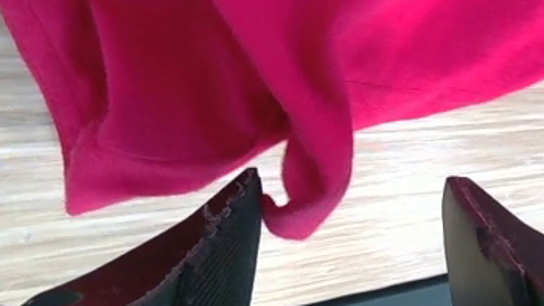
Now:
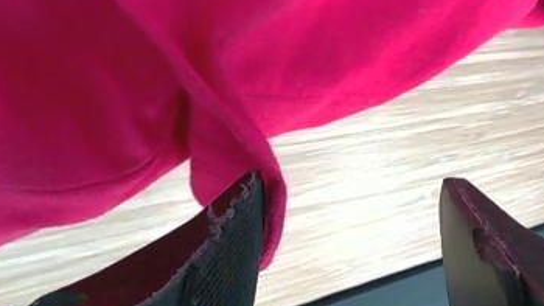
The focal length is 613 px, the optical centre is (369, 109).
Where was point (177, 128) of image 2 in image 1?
[285, 108]
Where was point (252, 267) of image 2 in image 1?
on the gripper
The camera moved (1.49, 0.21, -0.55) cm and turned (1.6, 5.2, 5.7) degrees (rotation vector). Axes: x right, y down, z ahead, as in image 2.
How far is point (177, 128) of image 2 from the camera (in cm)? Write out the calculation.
Same point in image 1: (285, 108)
Lens distortion: small
Corrected for the turn = (285, 108) rotated by (-1.6, -5.2, -5.7) degrees = (229, 137)
Disparity in x = 229 − 177 = 52 px
Pixels from centre = 229 − 369 = -140 px
Depth = (focal length × move right − pixels from centre × move ahead) ÷ disparity = (613 × 1.49 − (-140) × (-0.55)) ÷ 52 = (913.37 − 77) ÷ 52 = 836.37 ÷ 52 = 16.1 cm
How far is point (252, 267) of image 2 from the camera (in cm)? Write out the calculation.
Same point in image 1: it moves with the camera, so can't triangulate
Depth by eye ≈ 12.8 cm
